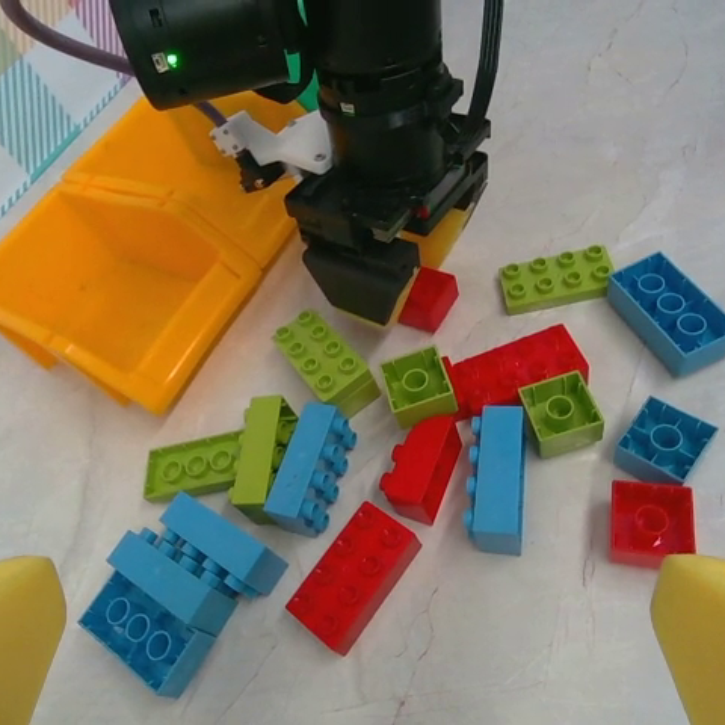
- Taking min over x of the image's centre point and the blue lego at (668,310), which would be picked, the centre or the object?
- the centre
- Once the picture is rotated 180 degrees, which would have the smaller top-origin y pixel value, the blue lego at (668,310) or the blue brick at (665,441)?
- the blue brick
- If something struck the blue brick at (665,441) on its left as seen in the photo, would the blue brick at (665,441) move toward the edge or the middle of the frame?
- the edge
